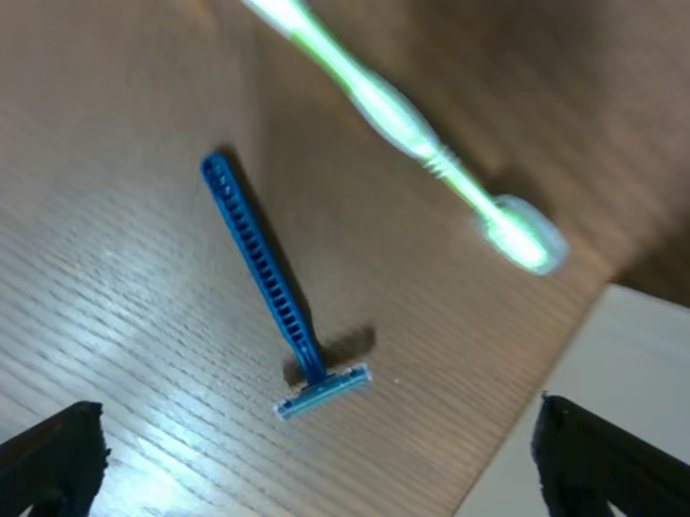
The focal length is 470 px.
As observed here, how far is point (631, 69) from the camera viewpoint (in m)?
0.21

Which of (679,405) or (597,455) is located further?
(679,405)

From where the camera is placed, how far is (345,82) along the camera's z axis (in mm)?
189

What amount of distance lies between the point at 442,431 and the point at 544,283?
0.09 metres

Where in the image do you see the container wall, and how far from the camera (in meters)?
(666,375), 0.183 meters

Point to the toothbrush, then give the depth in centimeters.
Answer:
[400,122], 18.8 centimeters

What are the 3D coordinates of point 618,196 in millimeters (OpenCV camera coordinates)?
(125, -29, 222)

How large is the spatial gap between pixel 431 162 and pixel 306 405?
0.11m

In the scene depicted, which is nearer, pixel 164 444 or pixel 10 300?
pixel 10 300

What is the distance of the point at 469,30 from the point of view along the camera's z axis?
0.644 feet

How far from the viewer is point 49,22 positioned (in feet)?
0.55

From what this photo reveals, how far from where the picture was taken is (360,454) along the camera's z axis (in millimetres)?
224

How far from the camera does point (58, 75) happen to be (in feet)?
0.56

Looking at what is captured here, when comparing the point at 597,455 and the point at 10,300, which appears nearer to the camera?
the point at 597,455

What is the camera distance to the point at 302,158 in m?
0.19

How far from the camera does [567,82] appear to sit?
20.8 cm

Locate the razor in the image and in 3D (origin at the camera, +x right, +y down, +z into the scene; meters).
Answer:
(263, 273), at (-0.034, 0.006, 0.193)

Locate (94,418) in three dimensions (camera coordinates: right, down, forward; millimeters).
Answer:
(-50, 32, 89)

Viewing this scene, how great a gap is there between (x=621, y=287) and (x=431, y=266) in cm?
9.0

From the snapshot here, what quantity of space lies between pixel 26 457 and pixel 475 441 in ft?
0.69
